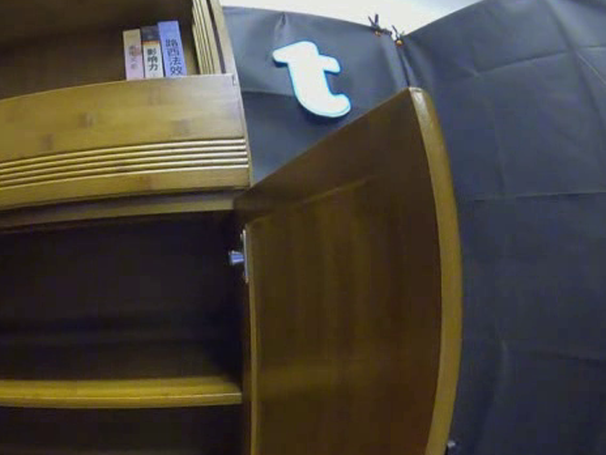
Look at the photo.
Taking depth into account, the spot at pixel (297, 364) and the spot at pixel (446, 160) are 0.200 m apart.
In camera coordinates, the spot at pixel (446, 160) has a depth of 0.159 m.
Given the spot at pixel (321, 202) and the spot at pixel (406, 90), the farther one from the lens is the spot at pixel (321, 202).
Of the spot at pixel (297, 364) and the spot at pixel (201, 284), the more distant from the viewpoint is the spot at pixel (201, 284).
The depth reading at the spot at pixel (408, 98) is 0.160 m.
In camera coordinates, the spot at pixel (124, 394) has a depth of 0.383 m.
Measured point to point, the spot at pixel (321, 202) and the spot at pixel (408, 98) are 0.102 m apart.
